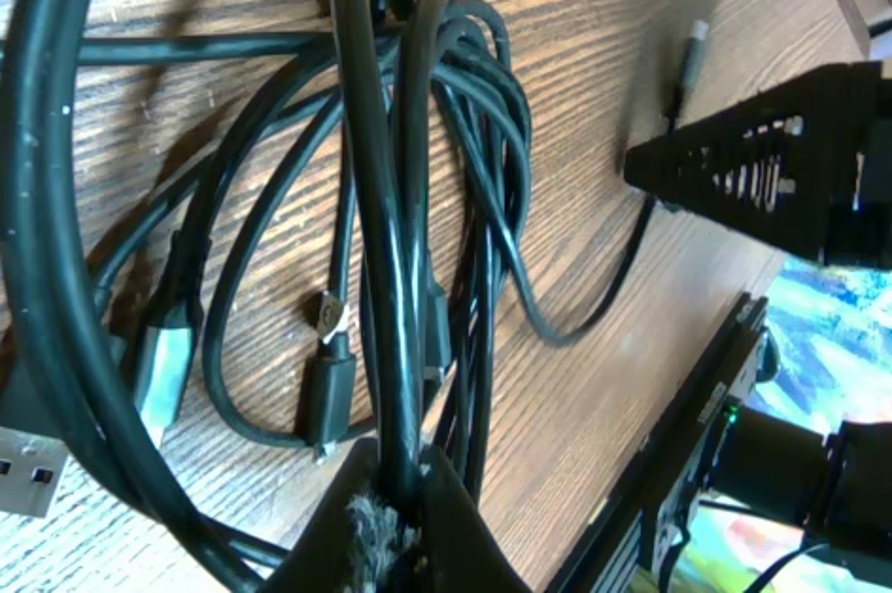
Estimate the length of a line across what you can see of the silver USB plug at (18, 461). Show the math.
Actual size ≈ 1.4 cm
Endpoints: (7, 513), (25, 433)
Apparent size = √((25 - 7)² + (513 - 433)²) = 82 px
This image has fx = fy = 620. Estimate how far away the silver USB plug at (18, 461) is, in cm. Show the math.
Distance from the camera = focal length × actual size / apparent size = 620 × 1.4 / 82 = 10.6 cm
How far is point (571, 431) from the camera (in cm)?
29.5
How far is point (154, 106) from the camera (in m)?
0.106
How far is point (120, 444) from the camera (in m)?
0.086
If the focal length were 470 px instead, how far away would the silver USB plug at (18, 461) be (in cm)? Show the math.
Distance from the camera = focal length × actual size / apparent size = 470 × 1.4 / 82 = 8.0 cm
